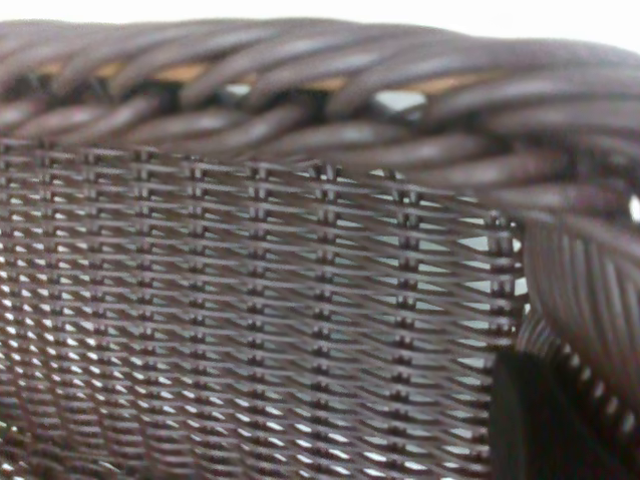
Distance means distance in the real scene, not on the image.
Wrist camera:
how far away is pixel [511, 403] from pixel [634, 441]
2.4 cm
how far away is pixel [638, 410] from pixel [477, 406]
8.9 cm
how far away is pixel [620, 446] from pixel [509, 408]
2.4 cm
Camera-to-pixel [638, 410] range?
10.6 cm
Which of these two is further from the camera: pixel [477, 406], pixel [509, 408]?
pixel [477, 406]
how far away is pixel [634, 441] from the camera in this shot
10.7 cm
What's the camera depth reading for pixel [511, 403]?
10.4 cm
